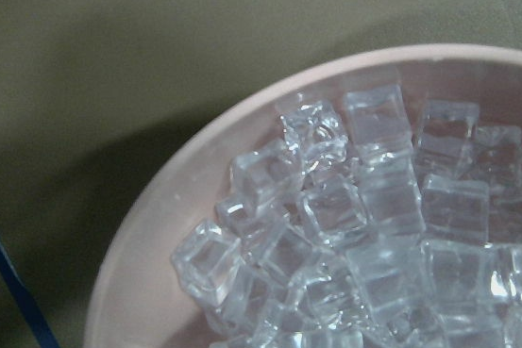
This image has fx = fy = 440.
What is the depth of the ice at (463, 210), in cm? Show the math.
Physical size ≈ 2.5 cm
Endpoints: (422, 205), (488, 214)
Size in the image = √((488 - 422)² + (214 - 205)²) = 67 px
Distance from the camera = focal length · physical size / size in the image = 440 · 2.5 / 67 = 16.4 cm
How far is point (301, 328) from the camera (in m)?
0.166
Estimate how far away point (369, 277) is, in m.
0.162
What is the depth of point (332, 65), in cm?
11.1
